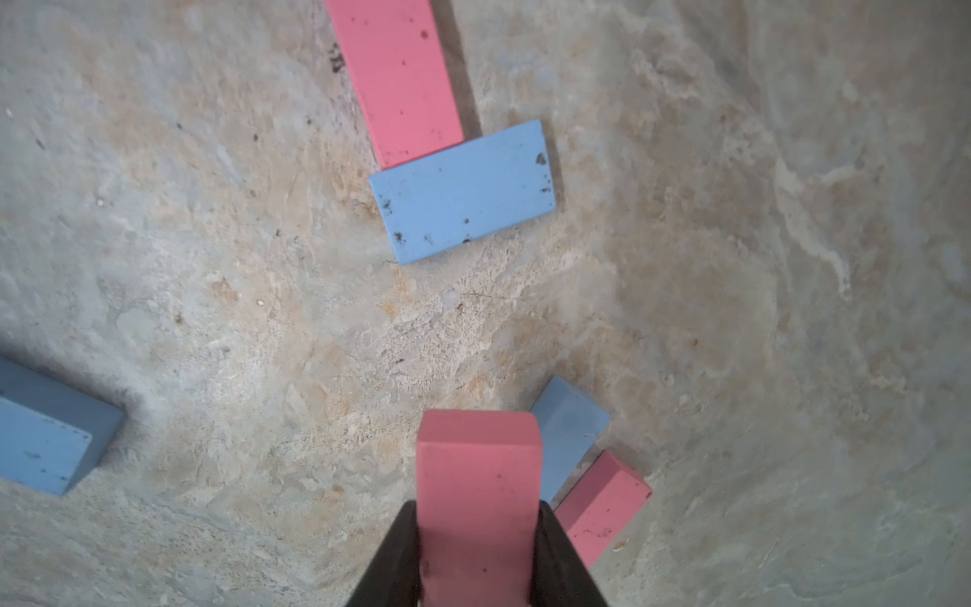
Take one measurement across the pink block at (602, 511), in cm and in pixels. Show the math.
Real span ≈ 3.3 cm
Opposite edges: (574, 487), (622, 529)
Span in the image = √((622 − 574)² + (529 − 487)²) = 64 px
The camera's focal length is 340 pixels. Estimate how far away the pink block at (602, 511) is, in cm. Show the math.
Distance = focal length × real span ÷ span in the image = 340 × 3.3 ÷ 64 = 17.5 cm
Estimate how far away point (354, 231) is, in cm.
12.9
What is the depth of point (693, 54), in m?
0.135
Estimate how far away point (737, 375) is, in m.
0.187
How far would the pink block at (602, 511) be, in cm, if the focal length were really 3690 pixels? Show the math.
Distance = focal length × real span ÷ span in the image = 3690 × 3.3 ÷ 64 = 190.3 cm
